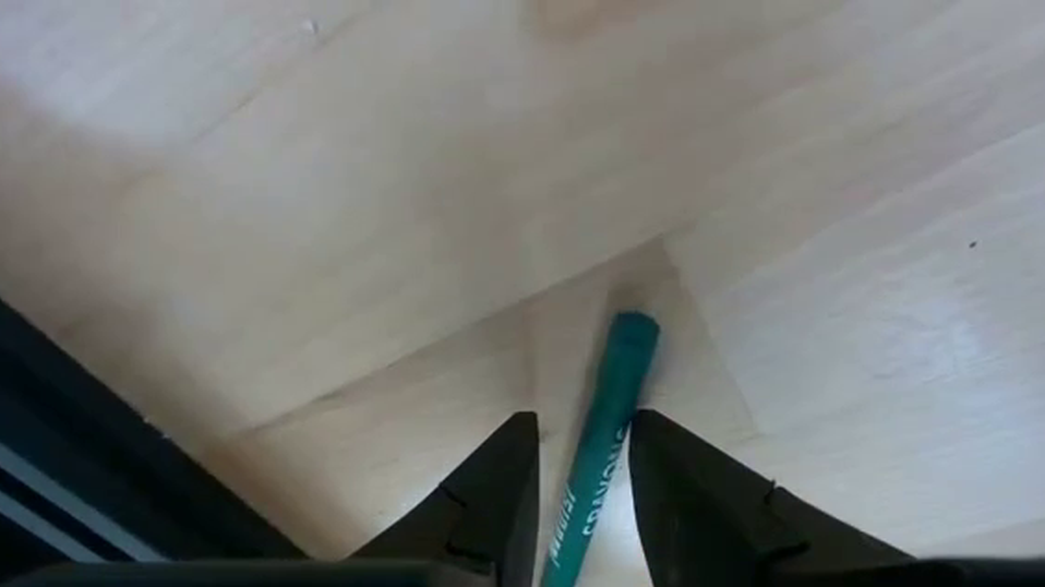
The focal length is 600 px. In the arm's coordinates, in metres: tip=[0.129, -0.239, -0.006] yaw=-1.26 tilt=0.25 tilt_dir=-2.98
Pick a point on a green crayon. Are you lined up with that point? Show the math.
Green crayon: at (595, 460)
Spot straight below the gripper: (578, 423)
Offset right in the picture ≈ 0.004 m
Offset up in the picture ≈ -0.008 m
Picture right, in the arm's axes = (cos(yaw), sin(yaw)) = (cos(-1.26), sin(-1.26)) = (0.306, -0.952)
Picture up, in the arm's axes = (-sin(yaw), cos(yaw)) = (0.952, 0.306)
Move = offset right · picture right + offset up · picture up = 0.004 · (0.306, -0.952) + (-0.008) · (0.952, 0.306) = (-0.006, -0.006) m
New position = tip + move = (0.129, -0.239) + (-0.006, -0.006) = (0.123, -0.245) m
Length of the move = √((-0.006)² + (-0.006)²) = 0.008 m
Lined up (within 0.02 m)? 0.008 < 0.02, so yes
